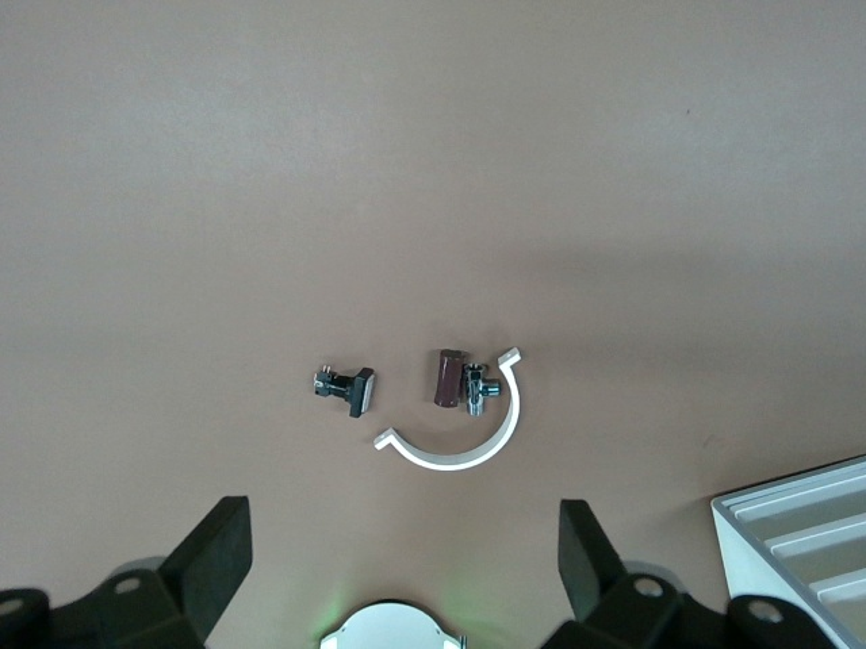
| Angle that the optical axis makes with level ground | 75 deg |
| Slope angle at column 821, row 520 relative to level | 76 deg |
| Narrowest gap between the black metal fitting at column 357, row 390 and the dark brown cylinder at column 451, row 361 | 6.9 centimeters |
